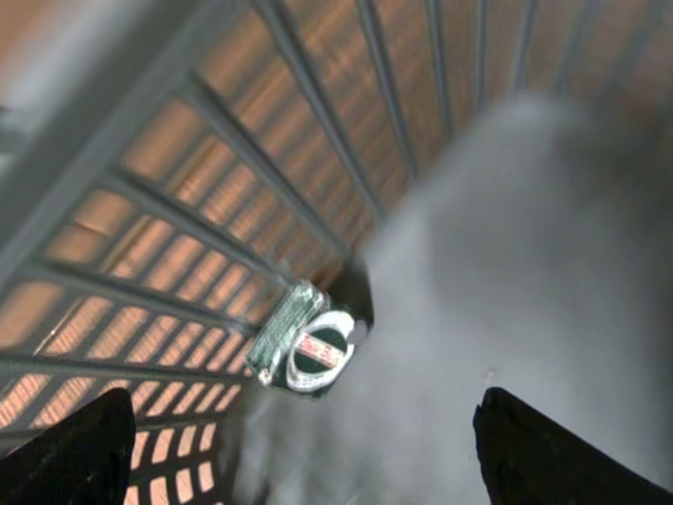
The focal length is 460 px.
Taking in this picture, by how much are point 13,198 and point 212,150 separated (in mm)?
67

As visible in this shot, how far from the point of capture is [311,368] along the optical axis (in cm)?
28.4

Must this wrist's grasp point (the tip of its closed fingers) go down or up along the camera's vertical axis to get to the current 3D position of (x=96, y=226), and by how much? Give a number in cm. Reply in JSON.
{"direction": "up", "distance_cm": 4.3}

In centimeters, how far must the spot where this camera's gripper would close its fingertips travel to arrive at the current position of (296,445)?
23.5

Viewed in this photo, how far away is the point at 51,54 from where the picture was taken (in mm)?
113

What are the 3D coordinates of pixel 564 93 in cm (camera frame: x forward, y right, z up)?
(33.2, 15.9, 11.2)

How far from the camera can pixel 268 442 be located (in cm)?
31.2

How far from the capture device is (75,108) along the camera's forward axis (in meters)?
0.119

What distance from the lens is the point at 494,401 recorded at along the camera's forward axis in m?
0.090

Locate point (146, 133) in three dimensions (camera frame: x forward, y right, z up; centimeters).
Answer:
(14.0, -6.0, 3.8)

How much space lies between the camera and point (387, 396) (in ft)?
0.996

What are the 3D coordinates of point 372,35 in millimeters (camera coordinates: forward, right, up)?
(195, 15, 92)

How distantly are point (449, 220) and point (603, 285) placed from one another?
102mm

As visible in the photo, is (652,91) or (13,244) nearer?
(13,244)

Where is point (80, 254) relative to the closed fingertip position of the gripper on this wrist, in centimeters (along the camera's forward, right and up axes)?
(5.1, -7.8, 3.3)

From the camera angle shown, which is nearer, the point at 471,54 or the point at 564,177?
the point at 471,54

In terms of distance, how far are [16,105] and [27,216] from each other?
0.032 m

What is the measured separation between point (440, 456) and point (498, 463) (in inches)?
8.90

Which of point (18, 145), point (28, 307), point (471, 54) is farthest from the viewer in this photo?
point (471, 54)

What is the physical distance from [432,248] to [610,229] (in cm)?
11.2

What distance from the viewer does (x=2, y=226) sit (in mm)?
121

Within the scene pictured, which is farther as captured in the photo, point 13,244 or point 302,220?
point 302,220

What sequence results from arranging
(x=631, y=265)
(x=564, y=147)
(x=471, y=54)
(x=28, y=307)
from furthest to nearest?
1. (x=564, y=147)
2. (x=631, y=265)
3. (x=471, y=54)
4. (x=28, y=307)

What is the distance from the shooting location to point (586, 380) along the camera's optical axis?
28.3 centimetres

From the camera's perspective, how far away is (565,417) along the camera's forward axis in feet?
0.922

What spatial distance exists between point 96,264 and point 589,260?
0.286 m

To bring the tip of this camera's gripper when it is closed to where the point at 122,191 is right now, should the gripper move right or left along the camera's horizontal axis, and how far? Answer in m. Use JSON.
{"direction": "left", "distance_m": 0.063}
